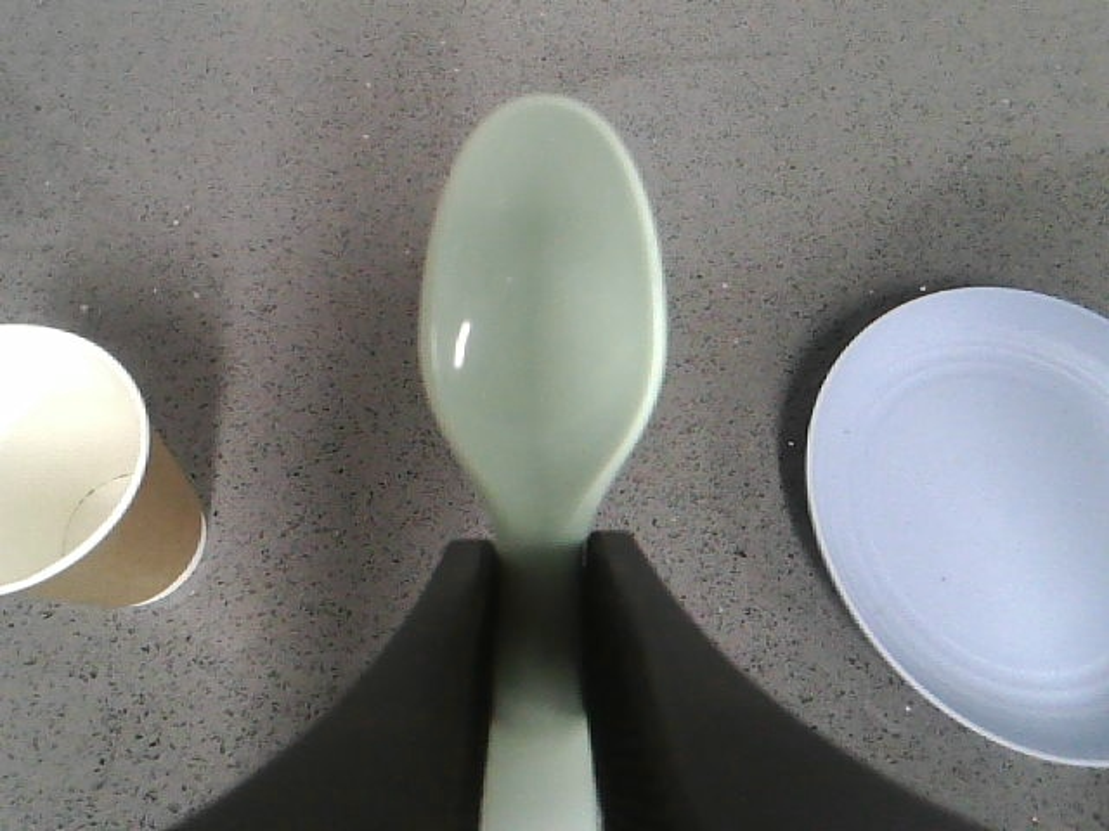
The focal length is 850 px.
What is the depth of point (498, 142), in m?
0.14
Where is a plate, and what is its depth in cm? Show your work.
Pixel: (957, 463)
Edge pixels: (957, 289), (957, 719)
Span in pixels = 719 - 289 = 430 px
Physical span ≈ 20.3 cm
Depth = focal length * physical span / span in pixels = 850 * 20.3 / 430 = 40.1 cm
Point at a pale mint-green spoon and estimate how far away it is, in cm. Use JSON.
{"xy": [541, 303], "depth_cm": 12.9}
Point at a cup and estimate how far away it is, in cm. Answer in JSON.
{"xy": [110, 544], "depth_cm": 26.8}
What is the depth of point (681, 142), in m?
0.49
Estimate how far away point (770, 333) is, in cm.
44.7
